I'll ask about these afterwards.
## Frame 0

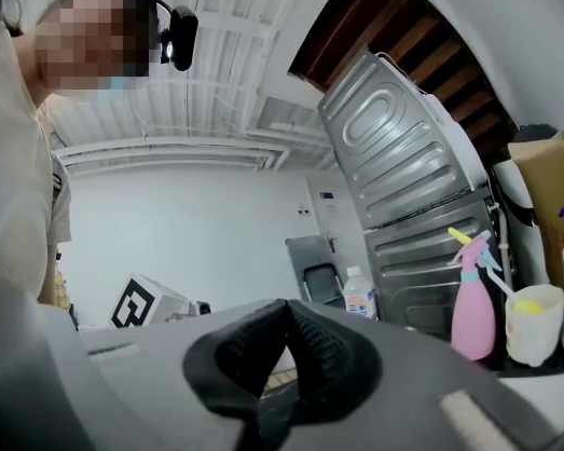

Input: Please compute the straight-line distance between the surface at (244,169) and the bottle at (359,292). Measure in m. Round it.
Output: 2.3 metres
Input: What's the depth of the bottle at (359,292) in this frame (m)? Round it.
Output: 0.3 metres
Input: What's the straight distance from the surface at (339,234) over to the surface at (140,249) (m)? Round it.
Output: 2.7 metres
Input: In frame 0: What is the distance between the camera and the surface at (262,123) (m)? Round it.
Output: 1.8 metres
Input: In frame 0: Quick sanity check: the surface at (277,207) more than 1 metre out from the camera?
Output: yes
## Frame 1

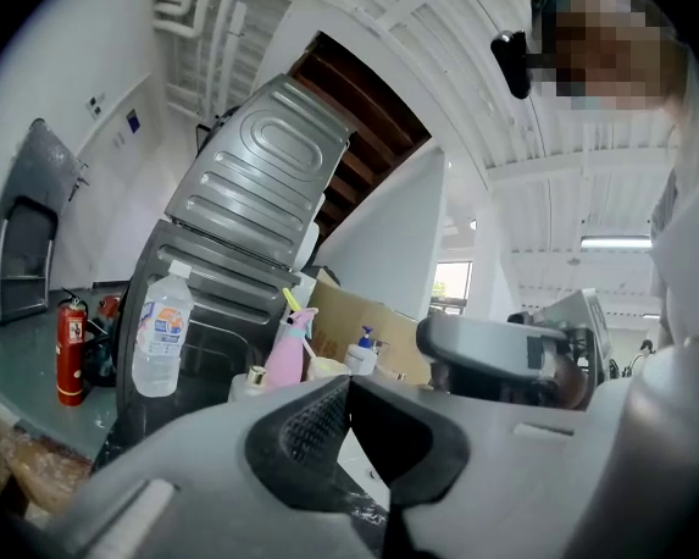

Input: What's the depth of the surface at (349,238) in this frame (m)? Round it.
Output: 2.2 metres
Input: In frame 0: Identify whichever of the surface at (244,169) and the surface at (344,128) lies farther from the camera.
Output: the surface at (244,169)
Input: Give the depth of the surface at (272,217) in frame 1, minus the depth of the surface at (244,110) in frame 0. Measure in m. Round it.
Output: -0.8 metres
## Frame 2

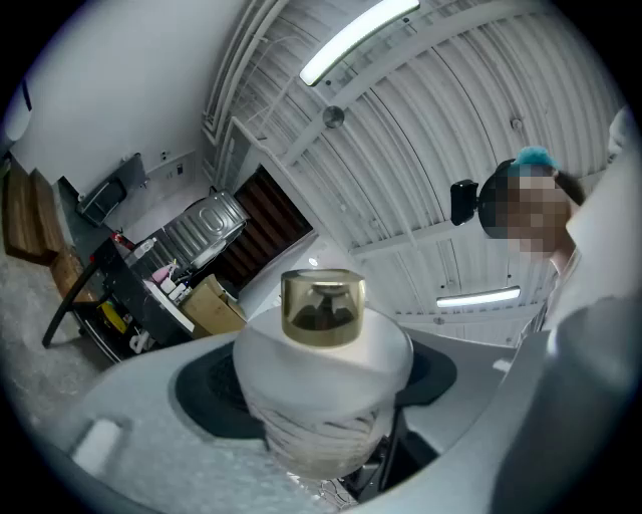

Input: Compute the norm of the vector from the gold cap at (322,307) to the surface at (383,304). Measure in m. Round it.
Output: 3.3 metres
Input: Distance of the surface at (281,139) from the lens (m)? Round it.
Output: 1.8 metres
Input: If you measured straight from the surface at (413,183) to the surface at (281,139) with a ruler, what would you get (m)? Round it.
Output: 1.8 metres
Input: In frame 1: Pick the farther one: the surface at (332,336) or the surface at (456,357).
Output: the surface at (332,336)
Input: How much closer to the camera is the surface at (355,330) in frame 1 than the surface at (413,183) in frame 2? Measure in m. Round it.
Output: 0.8 metres
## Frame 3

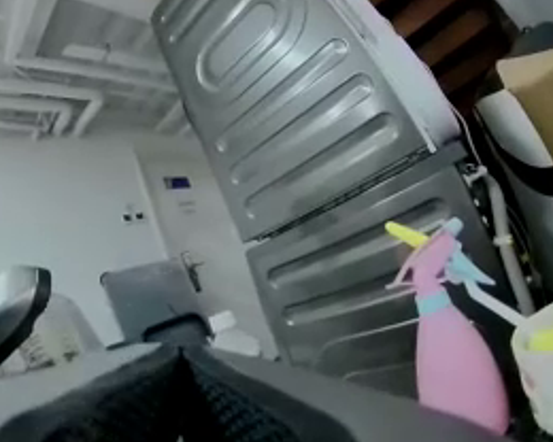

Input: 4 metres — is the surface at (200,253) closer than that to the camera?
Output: yes
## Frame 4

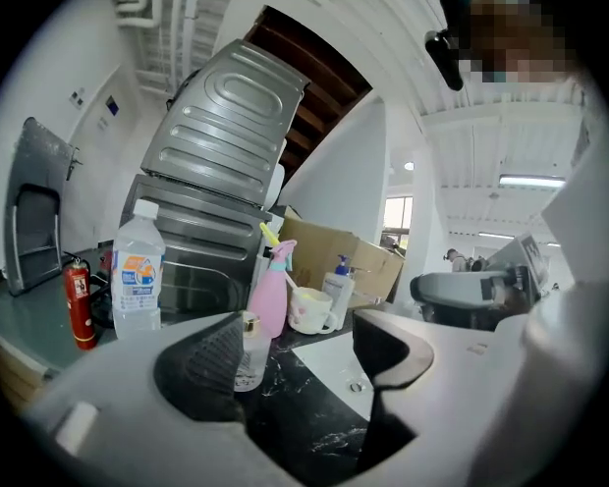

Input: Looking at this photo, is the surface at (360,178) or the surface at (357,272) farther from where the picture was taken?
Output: the surface at (360,178)
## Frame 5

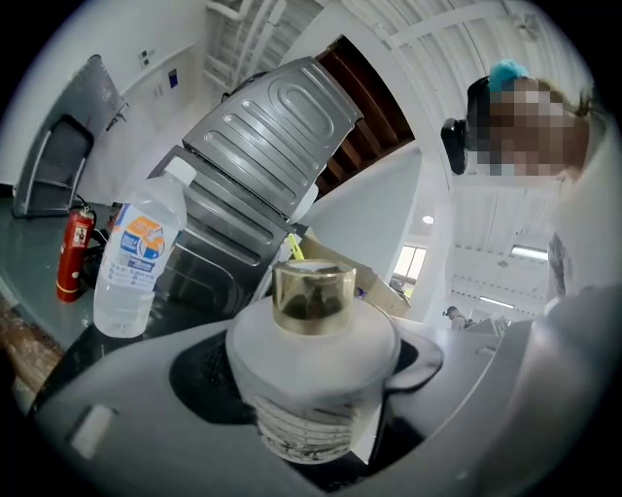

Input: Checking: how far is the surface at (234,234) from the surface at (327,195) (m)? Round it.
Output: 1.8 metres
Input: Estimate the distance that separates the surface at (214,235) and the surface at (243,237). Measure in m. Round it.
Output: 0.1 metres
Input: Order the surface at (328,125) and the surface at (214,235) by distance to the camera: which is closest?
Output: the surface at (214,235)
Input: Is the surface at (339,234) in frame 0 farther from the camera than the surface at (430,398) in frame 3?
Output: yes
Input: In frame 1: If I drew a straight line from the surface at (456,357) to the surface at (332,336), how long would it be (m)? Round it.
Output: 0.7 metres
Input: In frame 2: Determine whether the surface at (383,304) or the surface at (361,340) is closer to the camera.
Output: the surface at (361,340)
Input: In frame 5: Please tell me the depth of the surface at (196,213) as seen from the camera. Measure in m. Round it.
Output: 0.4 metres
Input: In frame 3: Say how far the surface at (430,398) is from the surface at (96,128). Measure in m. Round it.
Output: 2.7 metres
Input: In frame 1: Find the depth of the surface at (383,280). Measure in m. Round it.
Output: 1.5 metres
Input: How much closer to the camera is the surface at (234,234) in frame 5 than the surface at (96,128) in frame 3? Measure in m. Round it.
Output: 1.8 metres
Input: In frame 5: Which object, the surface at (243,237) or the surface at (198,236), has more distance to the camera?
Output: the surface at (243,237)
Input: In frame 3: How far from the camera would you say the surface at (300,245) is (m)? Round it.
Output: 0.7 metres
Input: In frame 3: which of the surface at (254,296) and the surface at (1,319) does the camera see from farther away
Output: the surface at (254,296)
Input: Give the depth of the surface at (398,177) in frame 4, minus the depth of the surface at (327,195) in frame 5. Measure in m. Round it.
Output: 0.3 metres
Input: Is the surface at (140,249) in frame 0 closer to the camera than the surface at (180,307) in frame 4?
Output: no
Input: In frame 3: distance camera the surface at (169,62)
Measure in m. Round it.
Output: 0.9 metres
